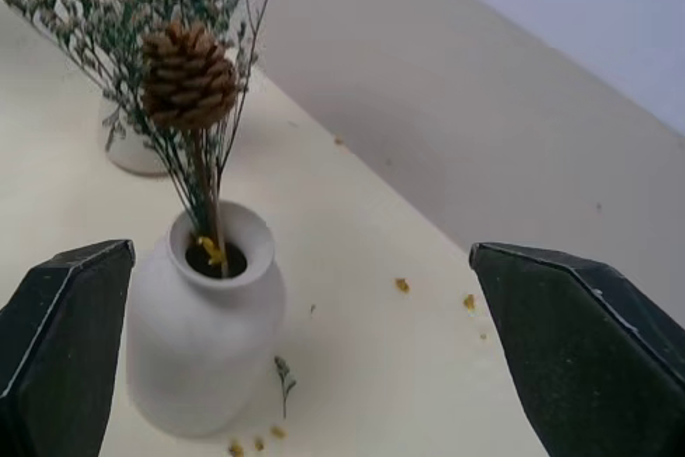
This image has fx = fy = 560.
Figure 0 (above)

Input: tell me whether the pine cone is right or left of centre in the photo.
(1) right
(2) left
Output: (2)
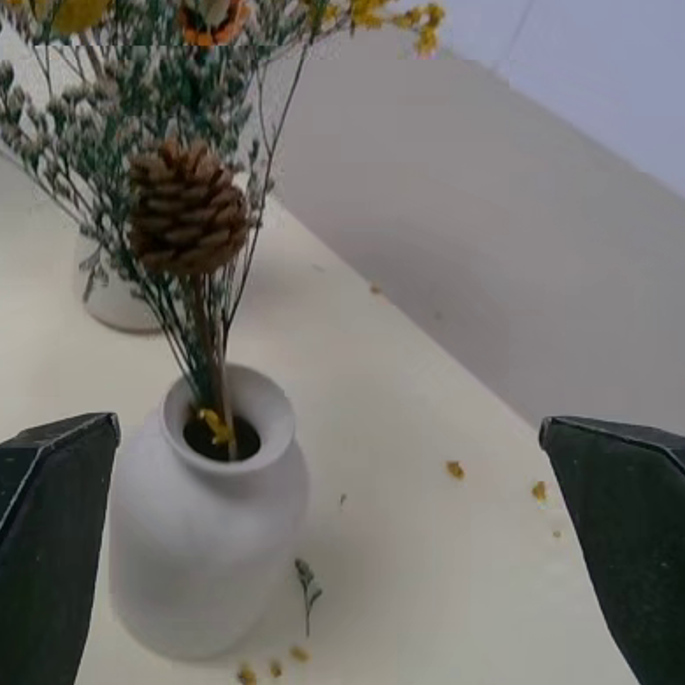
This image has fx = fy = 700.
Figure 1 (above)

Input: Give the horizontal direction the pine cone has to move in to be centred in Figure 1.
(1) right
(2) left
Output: (1)
